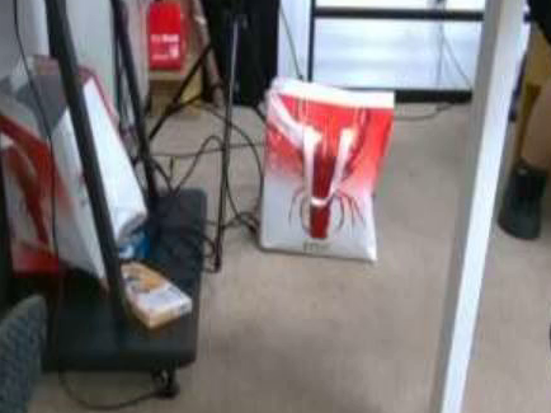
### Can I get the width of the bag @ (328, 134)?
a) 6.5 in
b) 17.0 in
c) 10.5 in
c) 10.5 in

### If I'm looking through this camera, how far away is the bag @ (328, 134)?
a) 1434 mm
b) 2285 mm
a) 1434 mm

